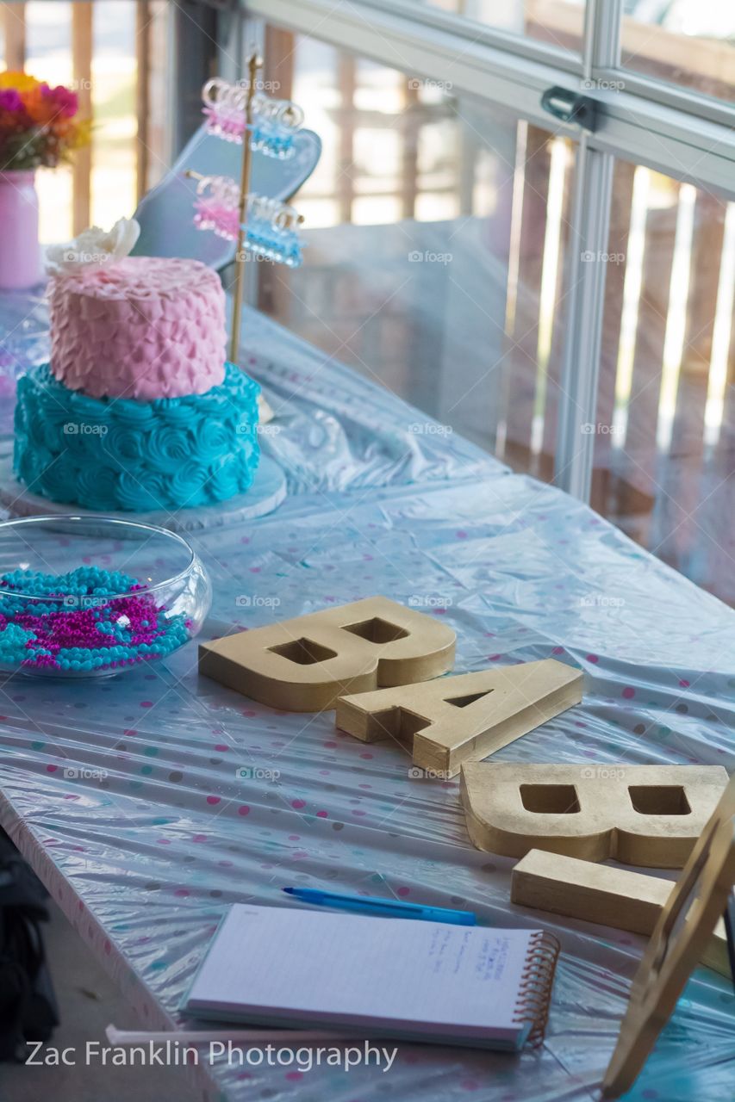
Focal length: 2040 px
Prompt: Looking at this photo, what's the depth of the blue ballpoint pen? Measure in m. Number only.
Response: 1.32

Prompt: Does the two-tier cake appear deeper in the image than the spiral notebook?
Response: yes

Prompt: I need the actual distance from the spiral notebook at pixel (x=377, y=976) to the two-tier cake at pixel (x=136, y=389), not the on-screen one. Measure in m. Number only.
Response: 0.84

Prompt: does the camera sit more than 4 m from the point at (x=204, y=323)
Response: no

